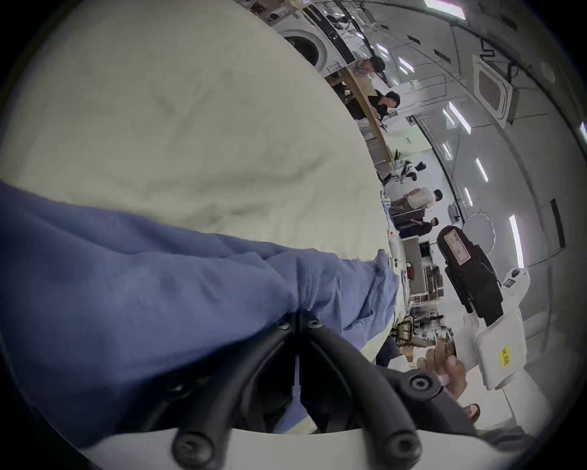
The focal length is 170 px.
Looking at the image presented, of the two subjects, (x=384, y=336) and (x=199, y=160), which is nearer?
(x=199, y=160)

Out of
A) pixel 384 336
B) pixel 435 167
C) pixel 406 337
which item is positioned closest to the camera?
pixel 384 336

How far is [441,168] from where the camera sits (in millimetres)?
3688

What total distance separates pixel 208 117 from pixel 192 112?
1.2 cm

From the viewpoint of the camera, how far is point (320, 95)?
37.7cm

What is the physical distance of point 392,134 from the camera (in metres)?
4.184

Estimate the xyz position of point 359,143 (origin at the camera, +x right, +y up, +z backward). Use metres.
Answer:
(0.309, 0.430, -0.707)

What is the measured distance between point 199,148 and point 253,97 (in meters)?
0.095

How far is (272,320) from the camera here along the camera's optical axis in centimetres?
9.3

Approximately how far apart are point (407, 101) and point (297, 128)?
725.8 centimetres

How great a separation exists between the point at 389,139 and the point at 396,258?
17.306 feet

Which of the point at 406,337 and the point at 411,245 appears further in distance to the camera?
the point at 411,245

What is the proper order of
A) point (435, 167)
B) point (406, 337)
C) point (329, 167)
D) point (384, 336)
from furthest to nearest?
1. point (435, 167)
2. point (406, 337)
3. point (384, 336)
4. point (329, 167)

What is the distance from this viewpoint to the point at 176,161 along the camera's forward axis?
0.233ft

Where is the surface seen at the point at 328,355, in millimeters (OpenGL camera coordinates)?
(17, -57, -70)

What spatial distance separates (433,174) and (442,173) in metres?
0.393

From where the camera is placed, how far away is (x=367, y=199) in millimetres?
432

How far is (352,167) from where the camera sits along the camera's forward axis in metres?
0.390

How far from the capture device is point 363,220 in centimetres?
34.4

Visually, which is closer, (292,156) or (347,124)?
(292,156)

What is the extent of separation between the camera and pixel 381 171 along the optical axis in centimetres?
363.5

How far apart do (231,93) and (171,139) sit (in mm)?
78

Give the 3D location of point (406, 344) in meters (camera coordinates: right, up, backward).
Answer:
(1.861, -1.801, -2.104)
